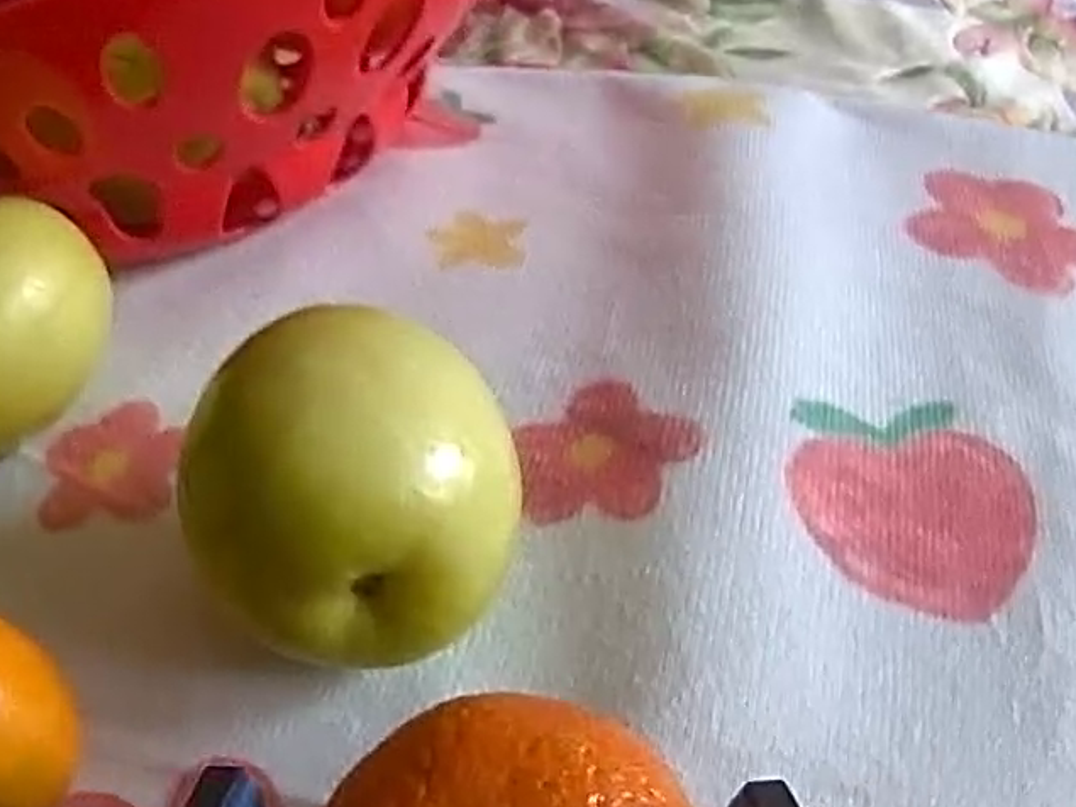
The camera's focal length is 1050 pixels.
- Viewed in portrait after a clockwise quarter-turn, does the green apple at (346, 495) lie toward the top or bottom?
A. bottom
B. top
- B
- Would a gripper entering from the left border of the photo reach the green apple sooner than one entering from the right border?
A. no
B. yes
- B
